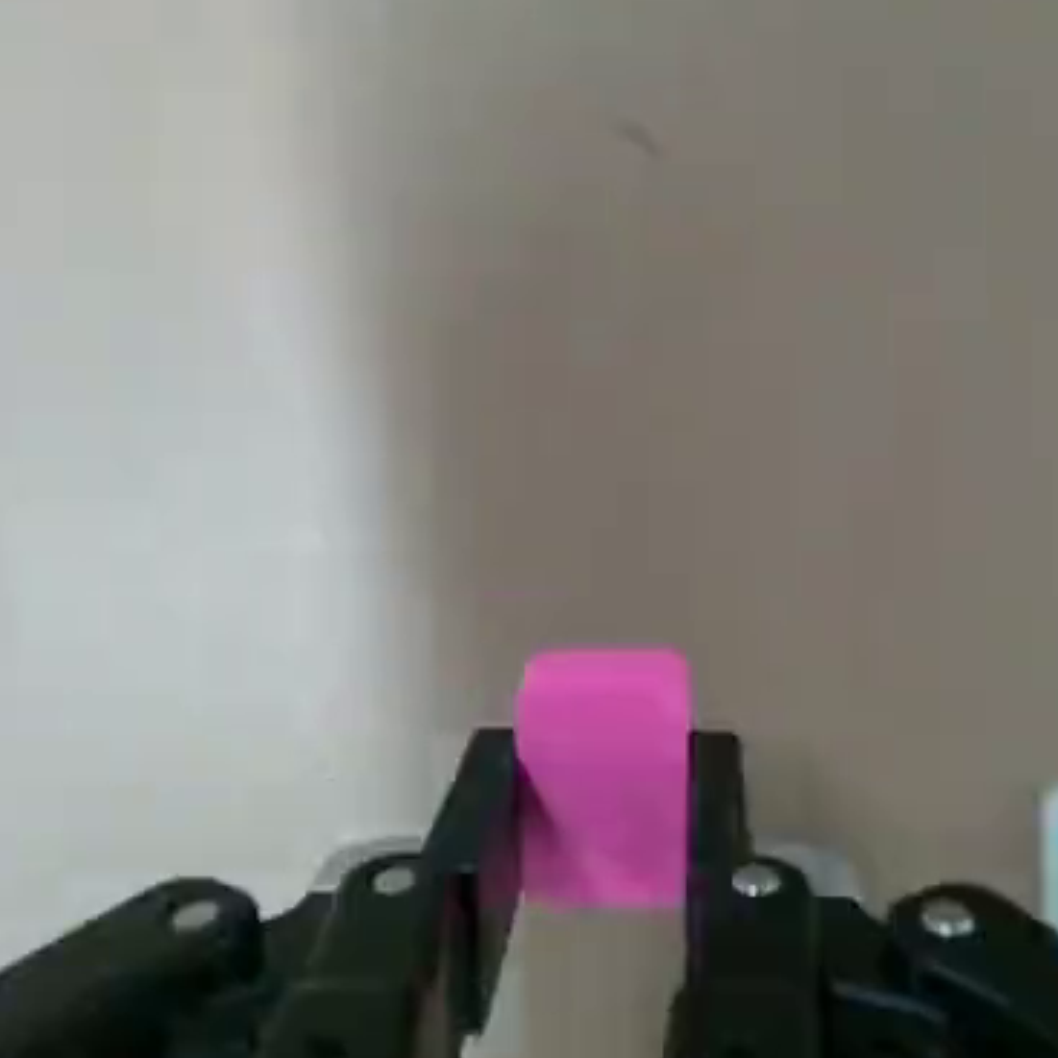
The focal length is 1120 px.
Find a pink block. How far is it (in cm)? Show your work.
Position in the image: (601, 716)
Edges: (603, 652), (603, 906)
Apparent size = 906 - 652 = 254 px
Real size ≈ 3.3 cm
Depth = focal length * real size / apparent size = 1120 * 3.3 / 254 = 14.6 cm
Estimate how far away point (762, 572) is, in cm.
23.3
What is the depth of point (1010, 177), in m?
0.217
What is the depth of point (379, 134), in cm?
21.6
